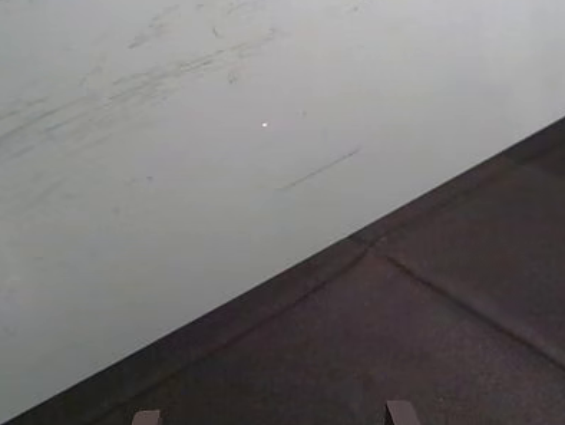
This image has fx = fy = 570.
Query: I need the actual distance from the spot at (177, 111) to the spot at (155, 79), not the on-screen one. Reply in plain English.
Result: The actual distance between the spot at (177, 111) and the spot at (155, 79) is close to 4.3 cm.
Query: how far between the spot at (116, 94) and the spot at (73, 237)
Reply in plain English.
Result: The direct distance between the spot at (116, 94) and the spot at (73, 237) works out to 17.7 cm.
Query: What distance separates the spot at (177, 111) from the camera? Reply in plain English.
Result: The camera is separated from the spot at (177, 111) by 65.9 cm.
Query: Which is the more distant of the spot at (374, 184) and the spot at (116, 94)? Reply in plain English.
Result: For the spot at (374, 184) versus the spot at (116, 94), the deeper object is the spot at (374, 184).
